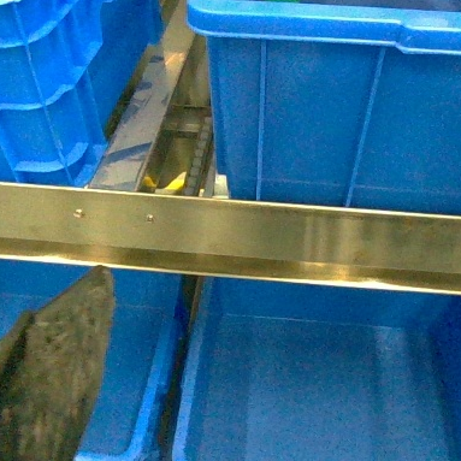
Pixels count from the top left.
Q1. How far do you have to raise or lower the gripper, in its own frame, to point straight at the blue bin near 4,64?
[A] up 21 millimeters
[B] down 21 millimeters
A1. B

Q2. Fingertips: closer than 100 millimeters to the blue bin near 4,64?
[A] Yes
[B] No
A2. B

